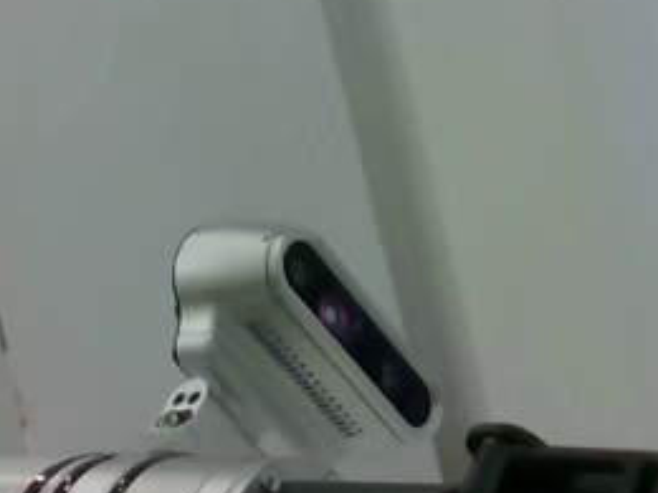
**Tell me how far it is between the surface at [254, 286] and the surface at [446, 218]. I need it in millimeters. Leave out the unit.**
926

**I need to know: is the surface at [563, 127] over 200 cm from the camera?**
no

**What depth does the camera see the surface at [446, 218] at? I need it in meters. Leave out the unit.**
1.350

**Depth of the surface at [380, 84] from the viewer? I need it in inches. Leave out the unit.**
56.6

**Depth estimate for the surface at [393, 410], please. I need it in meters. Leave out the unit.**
0.449

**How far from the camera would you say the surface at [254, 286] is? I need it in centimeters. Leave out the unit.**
43.3

